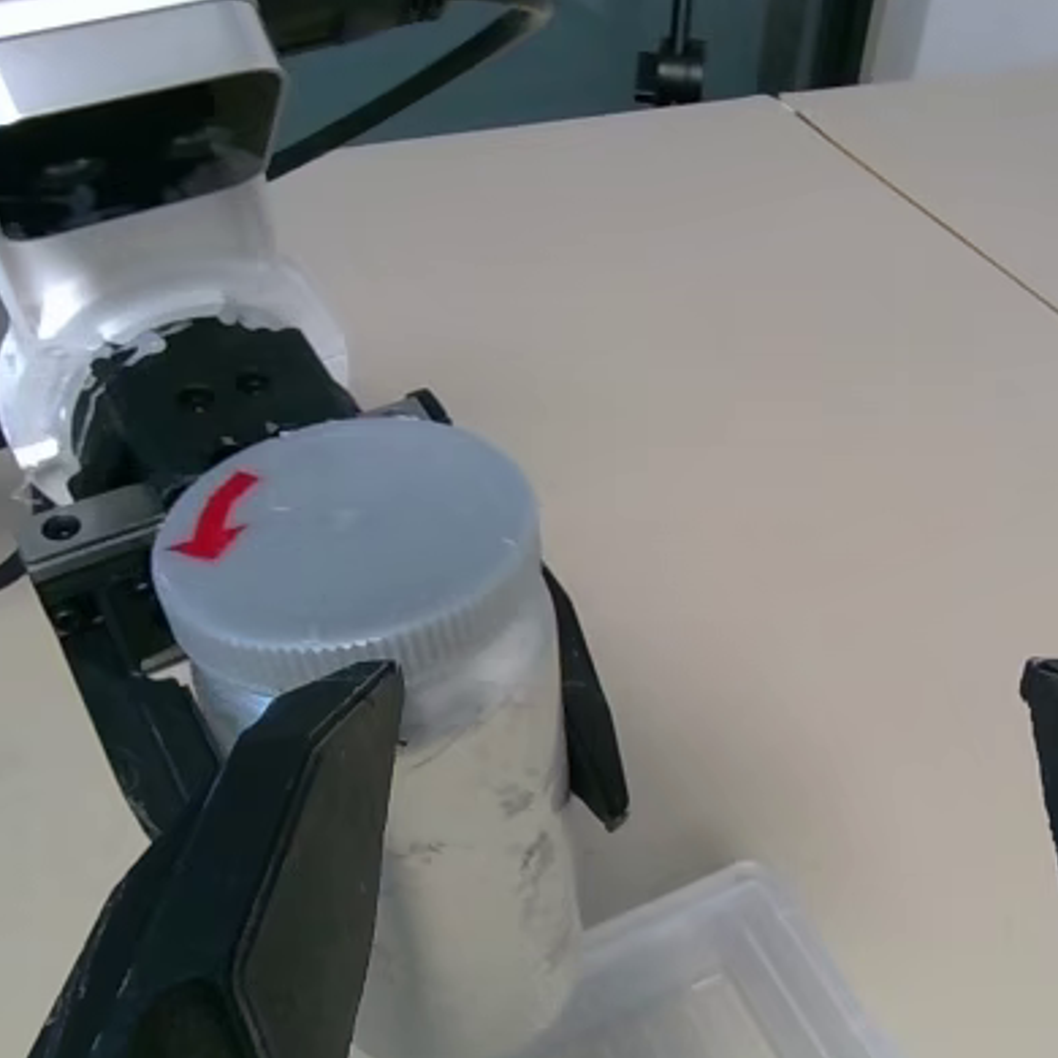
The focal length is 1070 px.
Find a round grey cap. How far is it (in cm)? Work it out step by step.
Location: (337, 543)
Opposite edges: (153, 568), (539, 536)
Size in pixels = sqrt((539 - 153)^2 + (568 - 536)^2) = 387 px
Physical size: about 5.5 cm
Depth = focal length * physical size / size in pixels = 1070 * 5.5 / 387 = 15.2 cm
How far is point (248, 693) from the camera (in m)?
0.146
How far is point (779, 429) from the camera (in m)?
0.515
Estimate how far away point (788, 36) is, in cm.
167.1
